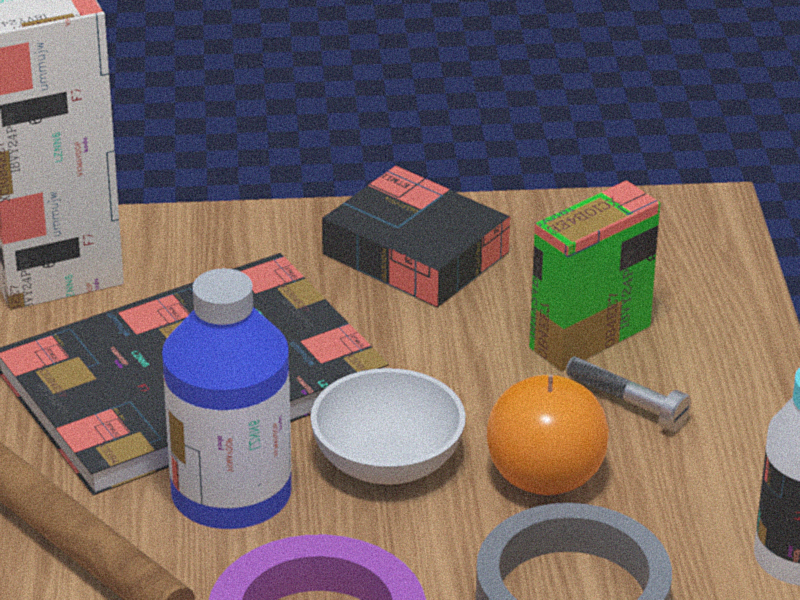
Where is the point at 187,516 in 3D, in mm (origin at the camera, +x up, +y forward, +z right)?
(-114, 1348, -112)

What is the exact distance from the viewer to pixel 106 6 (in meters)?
3.458

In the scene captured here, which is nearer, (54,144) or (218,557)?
(218,557)

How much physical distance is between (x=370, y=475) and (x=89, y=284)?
25.3cm

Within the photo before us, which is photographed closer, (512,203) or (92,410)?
(92,410)

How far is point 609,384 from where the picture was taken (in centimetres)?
141.9

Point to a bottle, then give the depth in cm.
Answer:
(227, 407), 129.3 cm

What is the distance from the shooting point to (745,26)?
3.426 metres

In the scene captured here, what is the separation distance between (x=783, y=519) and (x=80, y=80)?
1.508 ft

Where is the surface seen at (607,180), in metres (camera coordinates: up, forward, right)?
(0.147, 3.126, 0.254)

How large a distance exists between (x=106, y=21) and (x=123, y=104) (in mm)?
213

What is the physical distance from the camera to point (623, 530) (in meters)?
1.307

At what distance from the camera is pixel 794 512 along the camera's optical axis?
1.283 meters

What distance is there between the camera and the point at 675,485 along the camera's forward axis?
137.2cm

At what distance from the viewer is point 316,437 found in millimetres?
1360

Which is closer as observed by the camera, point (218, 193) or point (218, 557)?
point (218, 557)

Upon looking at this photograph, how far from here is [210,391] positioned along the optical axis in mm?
1287

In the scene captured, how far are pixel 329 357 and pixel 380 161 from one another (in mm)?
1734
